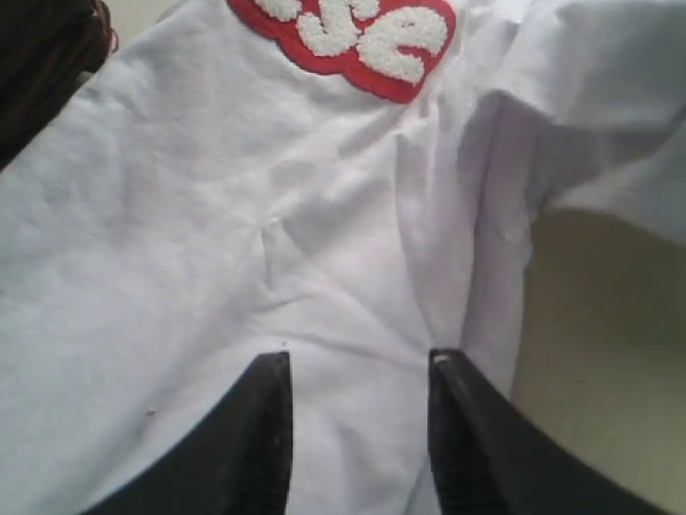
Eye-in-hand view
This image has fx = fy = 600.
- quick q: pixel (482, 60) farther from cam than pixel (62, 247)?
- yes
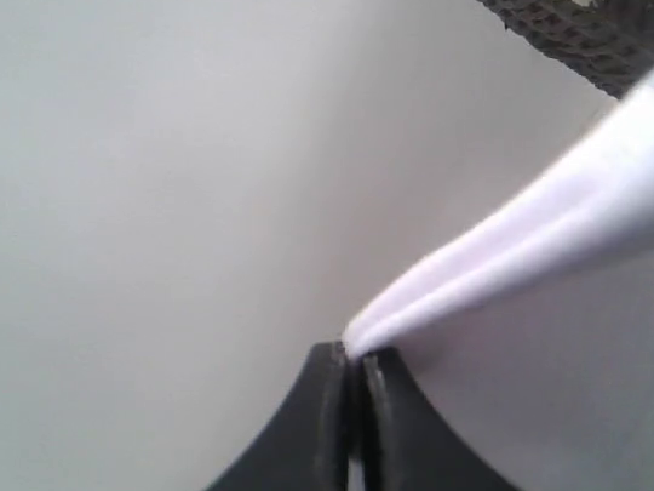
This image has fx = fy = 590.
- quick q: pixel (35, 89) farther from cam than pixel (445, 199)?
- no
